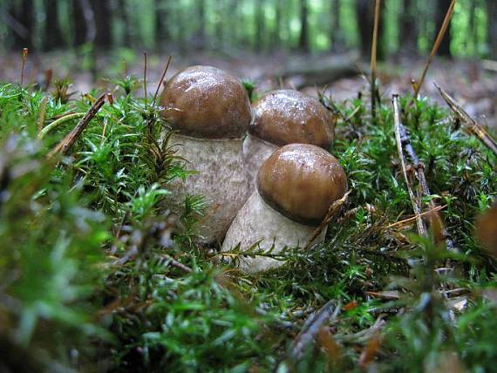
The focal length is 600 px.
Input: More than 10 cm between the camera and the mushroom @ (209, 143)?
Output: yes
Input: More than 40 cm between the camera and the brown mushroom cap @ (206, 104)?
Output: no
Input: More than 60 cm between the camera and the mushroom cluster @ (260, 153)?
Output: no
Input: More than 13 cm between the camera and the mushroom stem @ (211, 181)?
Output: yes
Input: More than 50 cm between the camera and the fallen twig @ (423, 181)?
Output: no
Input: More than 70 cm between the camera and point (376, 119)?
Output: no
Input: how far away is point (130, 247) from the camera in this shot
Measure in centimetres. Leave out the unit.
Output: 19.5
